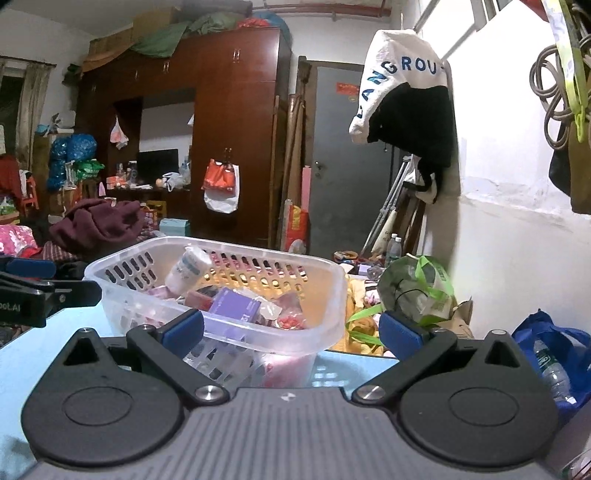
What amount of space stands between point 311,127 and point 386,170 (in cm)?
82.4

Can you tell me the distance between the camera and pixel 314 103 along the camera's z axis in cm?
238.4

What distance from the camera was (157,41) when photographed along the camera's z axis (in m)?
2.016

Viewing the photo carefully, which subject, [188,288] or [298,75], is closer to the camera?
[188,288]

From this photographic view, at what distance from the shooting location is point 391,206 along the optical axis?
1755mm

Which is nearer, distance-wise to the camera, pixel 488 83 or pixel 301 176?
pixel 488 83

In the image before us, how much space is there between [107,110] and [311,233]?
2.723 m

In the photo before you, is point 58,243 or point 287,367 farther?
point 58,243

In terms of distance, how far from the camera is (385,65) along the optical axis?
3.010 ft

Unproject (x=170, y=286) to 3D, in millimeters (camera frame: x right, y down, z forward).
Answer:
(-171, 57, 356)

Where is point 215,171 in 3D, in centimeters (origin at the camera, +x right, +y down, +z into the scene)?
(-67.5, -64.9, 228.3)

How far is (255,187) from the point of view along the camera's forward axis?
2333 millimetres

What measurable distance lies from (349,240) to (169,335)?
2620 mm

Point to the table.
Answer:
[48, 340]

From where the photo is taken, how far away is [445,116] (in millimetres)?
981

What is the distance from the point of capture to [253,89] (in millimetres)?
2100

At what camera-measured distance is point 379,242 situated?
170.7cm

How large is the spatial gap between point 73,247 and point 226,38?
2.270 m
